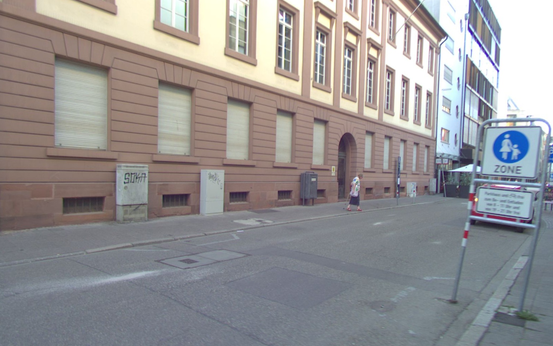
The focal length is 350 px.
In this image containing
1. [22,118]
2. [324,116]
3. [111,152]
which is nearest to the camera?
[22,118]

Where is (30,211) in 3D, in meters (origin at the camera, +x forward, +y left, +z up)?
(8.17, 5.60, -0.86)

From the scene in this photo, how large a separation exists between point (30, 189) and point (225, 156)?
19.4 ft

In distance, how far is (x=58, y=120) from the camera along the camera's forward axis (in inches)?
348

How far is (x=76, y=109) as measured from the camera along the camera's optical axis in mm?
9129

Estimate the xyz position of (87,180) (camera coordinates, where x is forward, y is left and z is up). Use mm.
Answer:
(9138, 4801, -197)

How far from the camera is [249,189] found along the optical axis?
13.5 metres

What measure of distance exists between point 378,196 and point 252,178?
1140cm

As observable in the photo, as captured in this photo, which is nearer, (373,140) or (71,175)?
(71,175)

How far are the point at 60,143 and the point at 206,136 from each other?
4.34 metres

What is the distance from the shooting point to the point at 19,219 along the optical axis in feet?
26.1

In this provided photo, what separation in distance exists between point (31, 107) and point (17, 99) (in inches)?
12.3

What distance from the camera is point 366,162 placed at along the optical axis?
21.6 meters

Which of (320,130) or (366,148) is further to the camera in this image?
(366,148)

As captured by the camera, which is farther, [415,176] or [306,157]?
[415,176]

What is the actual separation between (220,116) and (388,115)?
47.8ft

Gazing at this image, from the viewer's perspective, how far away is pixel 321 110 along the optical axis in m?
17.3

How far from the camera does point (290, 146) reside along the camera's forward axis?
15.8m

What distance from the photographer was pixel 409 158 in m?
26.4

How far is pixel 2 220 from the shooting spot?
306 inches

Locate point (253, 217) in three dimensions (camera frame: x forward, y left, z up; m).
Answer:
(12.11, 0.76, -1.48)

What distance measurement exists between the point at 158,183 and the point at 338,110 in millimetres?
10823

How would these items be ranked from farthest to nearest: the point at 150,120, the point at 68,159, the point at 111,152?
the point at 150,120, the point at 111,152, the point at 68,159
